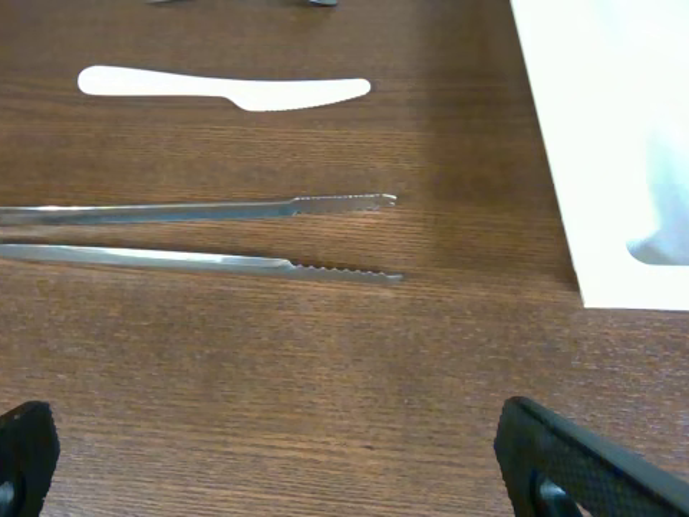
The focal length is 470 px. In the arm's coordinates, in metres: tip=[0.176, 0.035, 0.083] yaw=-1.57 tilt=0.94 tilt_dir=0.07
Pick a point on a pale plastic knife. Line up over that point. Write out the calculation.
Pale plastic knife: pixel (257, 95)
Spot straight below the gripper: (301, 460)
Gap right in the image ≈ -0.023 m
Gap up in the image ≈ 0.193 m
Image right, in the arm's axes = (cos(yaw), sin(yaw)) = (cos(-1.57), sin(-1.57)) = (0.001, -1.000)
Image up, in the arm's axes = (-sin(yaw), cos(yaw)) = (1.000, 0.001)
Move = gap right · image right + gap up · image up = -0.023 · (0.001, -1.000) + 0.193 · (1.000, 0.001) = (0.193, 0.023) m
Target = tip + move = (0.176, 0.035) + (0.193, 0.023) = (0.369, 0.058) m
Length of the move = √(0.193² + 0.023²) = 0.194 m
Already lined up (within 0.02 m)? 0.194 ≥ 0.02, so no
